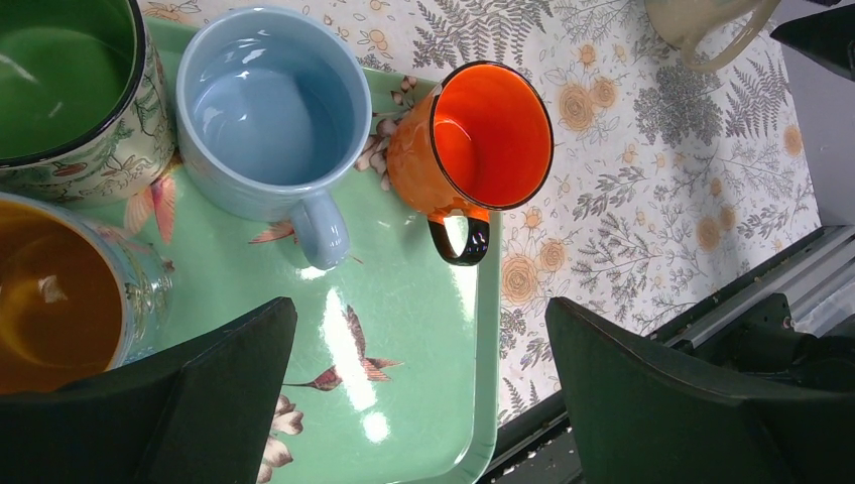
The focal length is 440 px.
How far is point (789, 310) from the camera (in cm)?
53.0
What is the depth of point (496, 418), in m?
0.333
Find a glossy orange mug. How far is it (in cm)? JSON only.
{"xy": [484, 136], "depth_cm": 32.7}
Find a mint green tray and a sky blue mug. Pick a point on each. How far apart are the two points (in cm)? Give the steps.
Mint green tray: pixel (403, 403), depth ≈ 31.9 cm
Sky blue mug: pixel (272, 111), depth ≈ 28.1 cm
Offset in the image plane ≈ 22.0 cm
Depth offset = 31.9 - 28.1 = 3.8 cm
Straight-line distance = sqrt(offset in the image plane^2 + depth offset^2) = sqrt(22.0^2 + 3.8^2) = 22.3 cm
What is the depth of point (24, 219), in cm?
18.5
